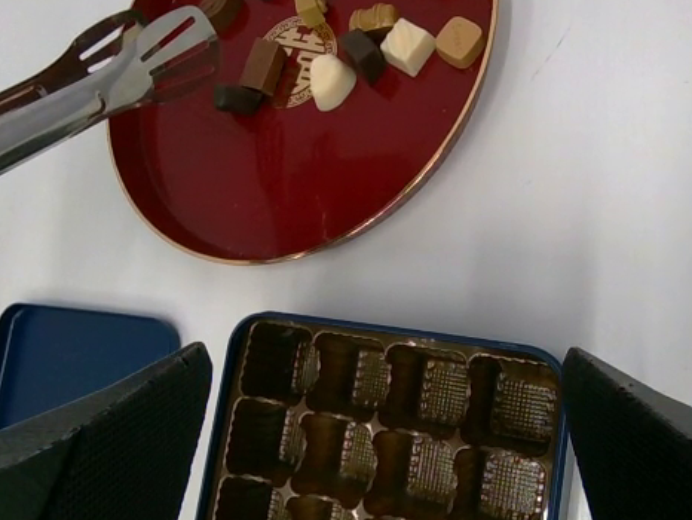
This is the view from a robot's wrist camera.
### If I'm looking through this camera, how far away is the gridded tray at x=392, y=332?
28.5 centimeters

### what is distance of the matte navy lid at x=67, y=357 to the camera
46.4 centimeters

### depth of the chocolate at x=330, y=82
38.2 centimeters

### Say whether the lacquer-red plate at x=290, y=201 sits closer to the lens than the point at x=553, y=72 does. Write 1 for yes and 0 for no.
0

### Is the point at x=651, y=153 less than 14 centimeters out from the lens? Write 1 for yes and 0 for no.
0

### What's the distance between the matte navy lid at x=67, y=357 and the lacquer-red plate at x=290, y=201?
22.4 centimeters

